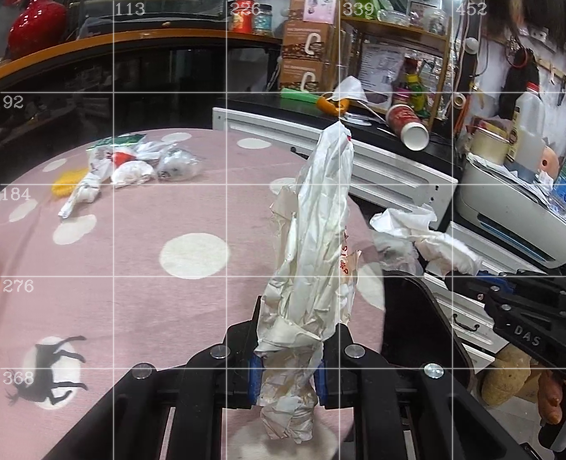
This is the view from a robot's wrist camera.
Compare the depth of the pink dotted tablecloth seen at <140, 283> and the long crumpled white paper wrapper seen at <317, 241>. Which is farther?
The pink dotted tablecloth is farther.
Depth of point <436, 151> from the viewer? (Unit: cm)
About 54.6 cm.
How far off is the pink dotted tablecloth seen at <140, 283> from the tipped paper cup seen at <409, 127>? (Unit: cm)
I get 56.3 cm.
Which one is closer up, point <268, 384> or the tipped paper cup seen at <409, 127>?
Point <268, 384>, by the look of it.
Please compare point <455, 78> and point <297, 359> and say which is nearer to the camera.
Point <297, 359>.
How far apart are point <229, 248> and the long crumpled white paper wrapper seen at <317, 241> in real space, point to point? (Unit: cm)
It comes to 18.5 cm.
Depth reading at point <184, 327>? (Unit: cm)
18.1 cm, roughly.
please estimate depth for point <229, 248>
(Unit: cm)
The depth is 25.9 cm.
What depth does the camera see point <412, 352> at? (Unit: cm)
Around 47.2 cm.
